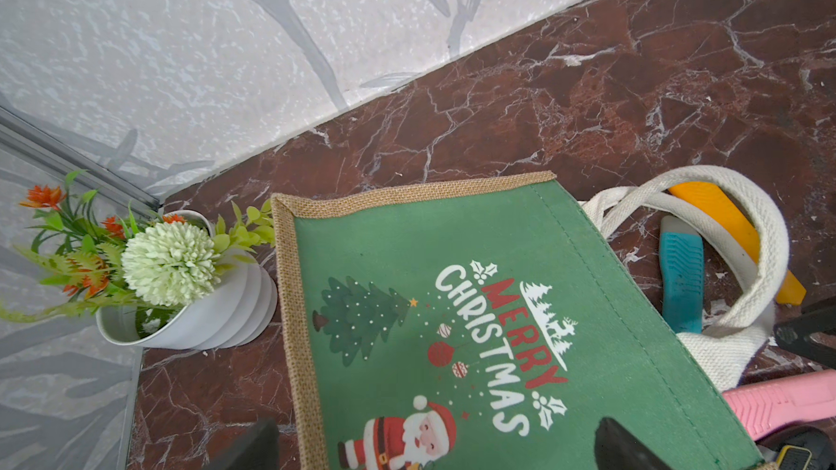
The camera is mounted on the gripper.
TCP lateral offset to the flower pot located at (226, 319): 8 in to the left
the flower pot located at (226, 319) depth along approach from the jaw tips: 8 in
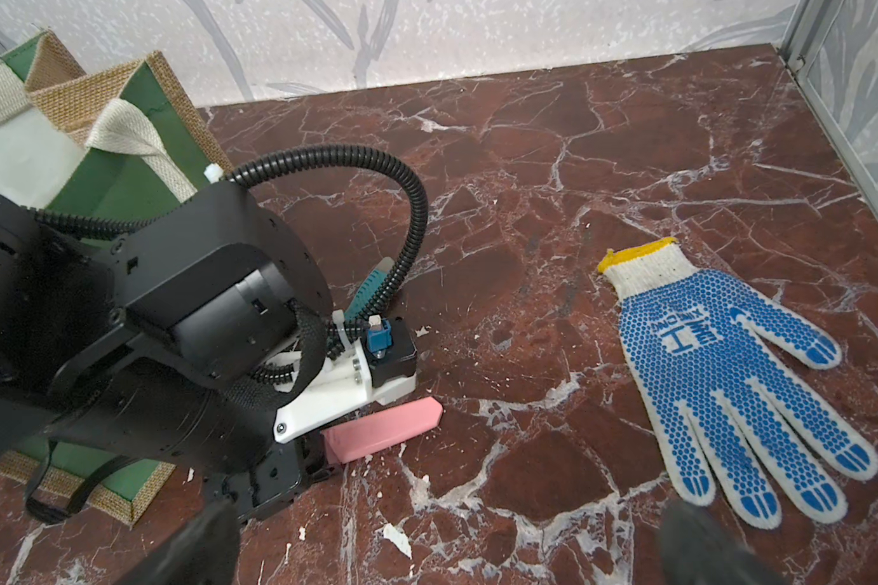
TCP lateral offset to the glove located at (728, 403): 8 in to the right
the glove located at (728, 403) depth along approach from the jaw tips: 7 in
